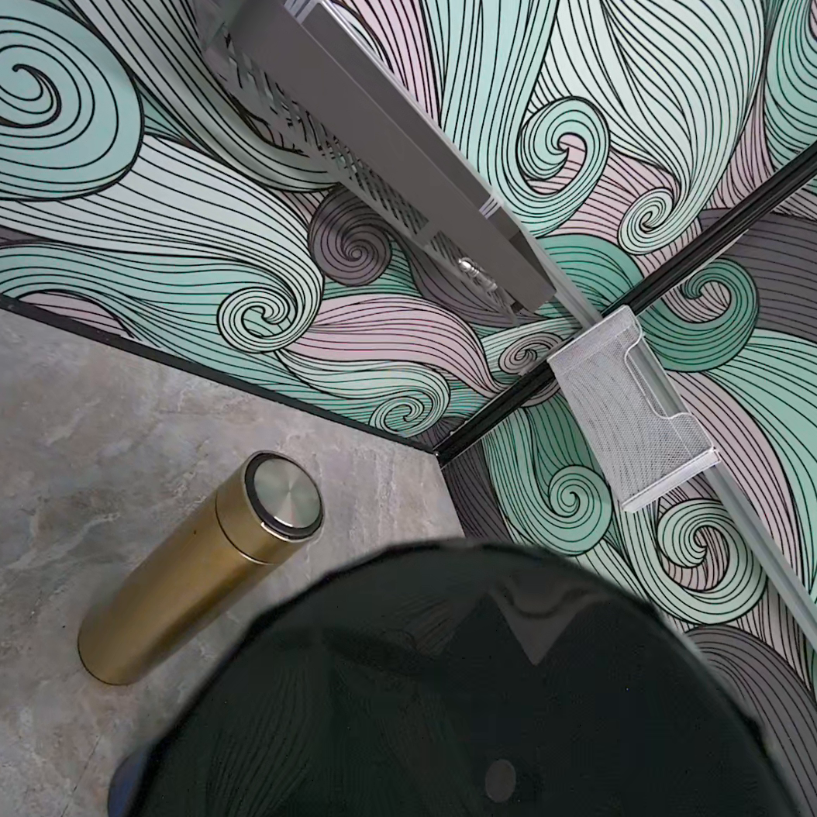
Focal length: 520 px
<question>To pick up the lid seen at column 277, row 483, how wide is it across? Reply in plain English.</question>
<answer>My estimate is 5.8 cm.</answer>
